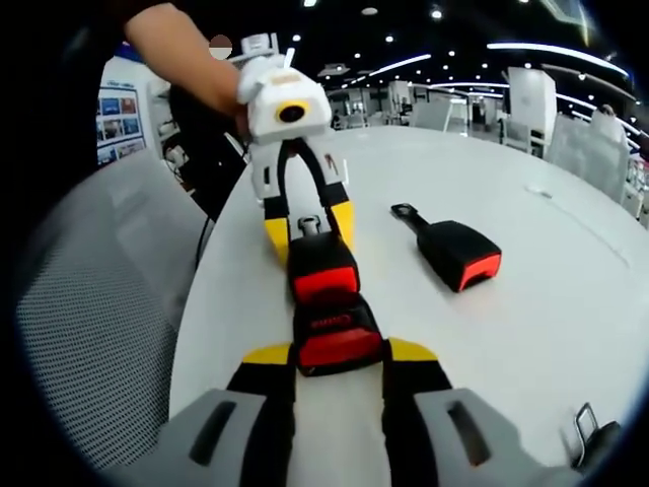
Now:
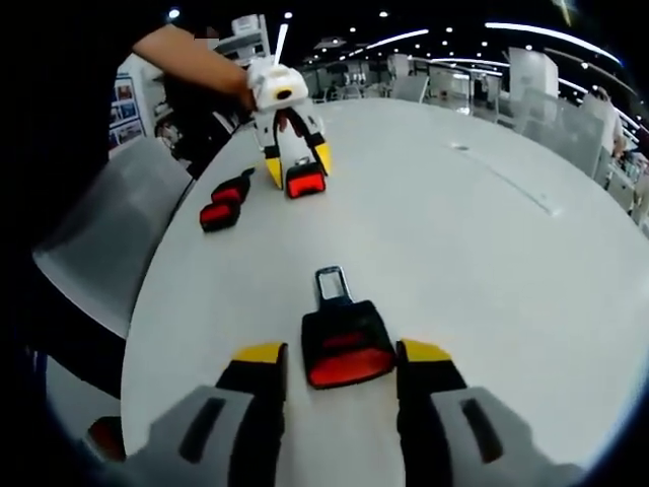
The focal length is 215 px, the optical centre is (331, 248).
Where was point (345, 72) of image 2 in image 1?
[346, 101]
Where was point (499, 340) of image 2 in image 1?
out of view
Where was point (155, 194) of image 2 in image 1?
[153, 245]
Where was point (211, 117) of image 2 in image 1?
[222, 139]
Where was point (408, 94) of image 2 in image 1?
[428, 122]
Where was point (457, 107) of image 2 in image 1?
[457, 132]
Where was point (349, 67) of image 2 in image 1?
[350, 95]
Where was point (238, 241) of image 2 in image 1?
hidden
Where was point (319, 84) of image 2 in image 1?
hidden
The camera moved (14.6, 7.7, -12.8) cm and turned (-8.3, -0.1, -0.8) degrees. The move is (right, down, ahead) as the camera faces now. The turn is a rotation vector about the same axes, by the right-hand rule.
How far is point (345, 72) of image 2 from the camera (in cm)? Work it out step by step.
Match in image 1: (346, 101)
Lens distortion: too large to triangulate
Depth ≈ 460.9 cm
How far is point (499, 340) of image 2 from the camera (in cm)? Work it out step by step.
Match in image 1: out of view, so can't triangulate
Depth ≈ 10.8 cm
